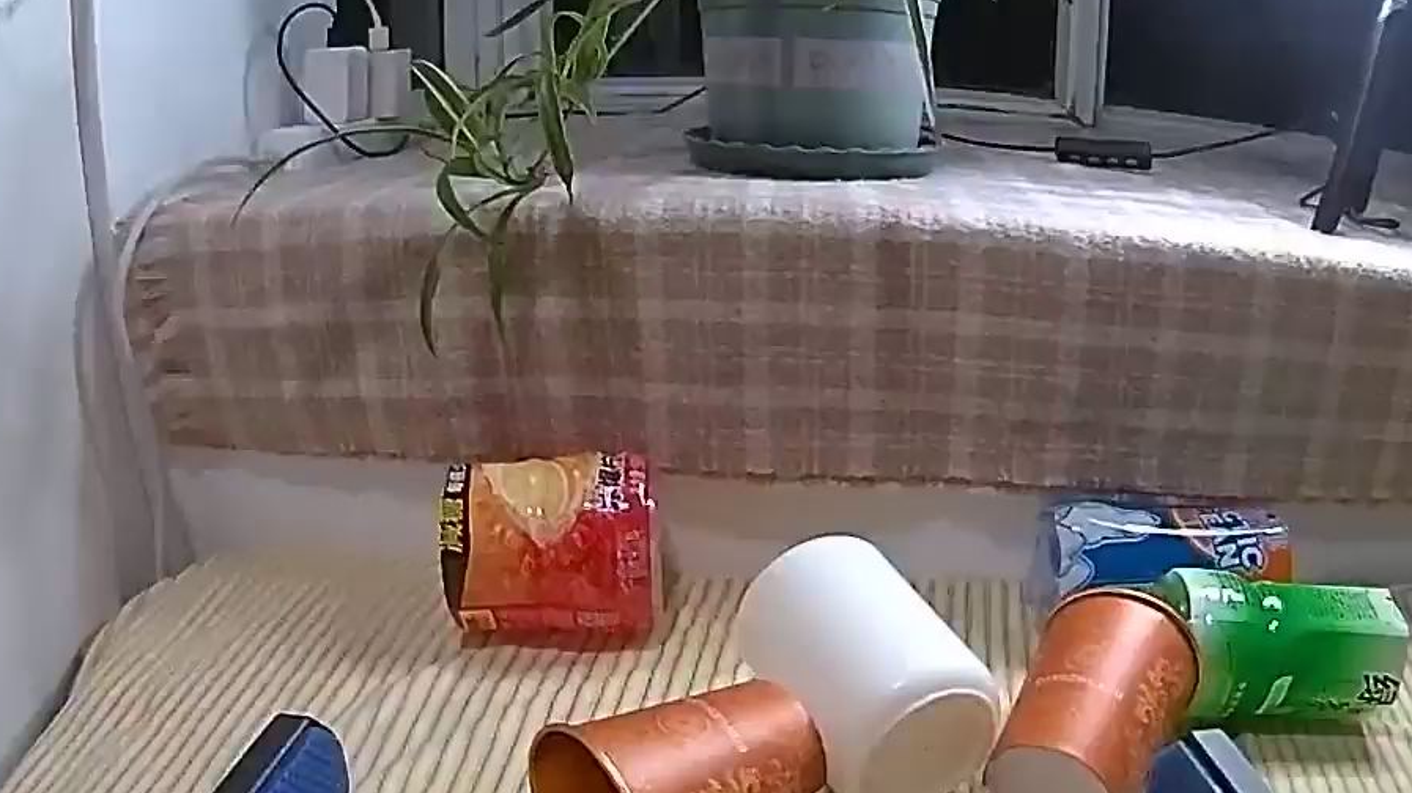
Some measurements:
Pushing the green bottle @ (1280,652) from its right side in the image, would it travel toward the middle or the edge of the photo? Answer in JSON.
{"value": "the middle"}
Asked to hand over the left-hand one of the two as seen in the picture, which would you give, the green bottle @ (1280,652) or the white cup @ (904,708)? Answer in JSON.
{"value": "the white cup"}
